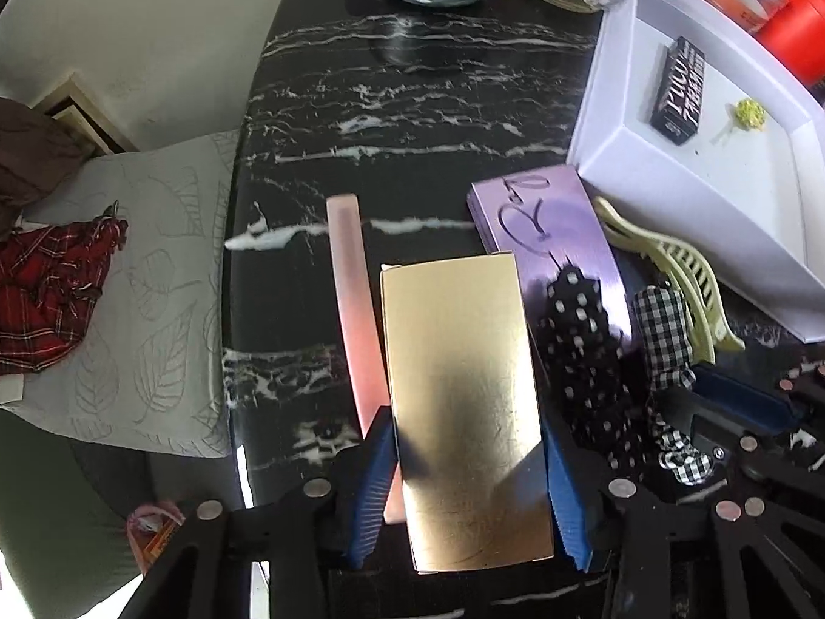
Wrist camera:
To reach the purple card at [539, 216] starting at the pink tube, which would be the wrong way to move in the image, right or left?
Left.
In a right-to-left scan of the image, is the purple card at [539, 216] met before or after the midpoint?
Before.
